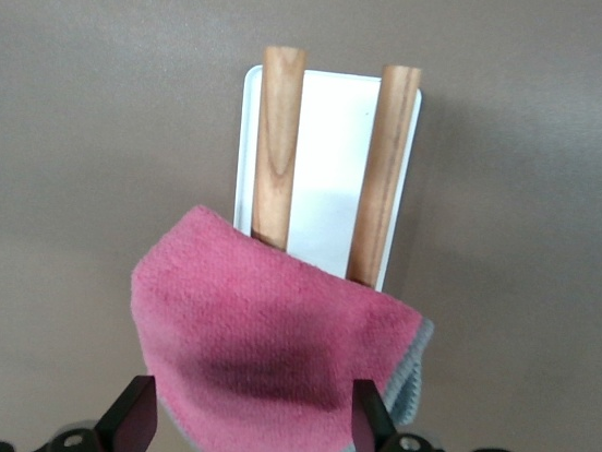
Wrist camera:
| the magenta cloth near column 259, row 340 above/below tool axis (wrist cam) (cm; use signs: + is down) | -3.0 |
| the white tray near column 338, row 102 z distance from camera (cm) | 25.3 |
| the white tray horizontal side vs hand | right |
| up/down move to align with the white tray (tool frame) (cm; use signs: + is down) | -14.2 |
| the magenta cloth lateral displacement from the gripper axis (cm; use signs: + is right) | 0.3 |
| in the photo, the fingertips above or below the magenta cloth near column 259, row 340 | below |
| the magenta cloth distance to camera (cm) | 15.2 |
